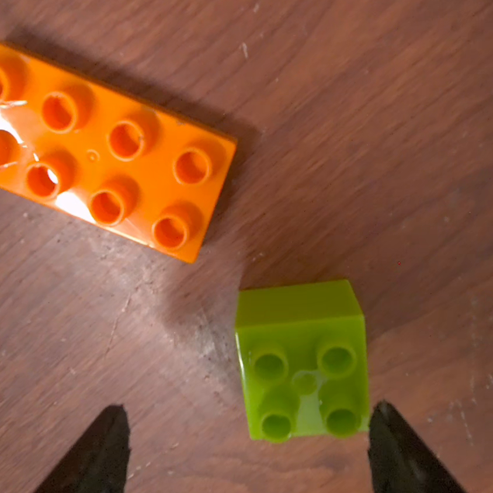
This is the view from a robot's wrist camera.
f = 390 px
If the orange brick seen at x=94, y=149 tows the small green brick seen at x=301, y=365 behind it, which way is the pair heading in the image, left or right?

left

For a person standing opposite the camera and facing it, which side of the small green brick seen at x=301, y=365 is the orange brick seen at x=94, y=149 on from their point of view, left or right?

right

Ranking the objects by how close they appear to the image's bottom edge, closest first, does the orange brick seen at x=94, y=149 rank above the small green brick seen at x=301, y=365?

no

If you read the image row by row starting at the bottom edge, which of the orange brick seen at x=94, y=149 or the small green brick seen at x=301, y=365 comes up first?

the small green brick

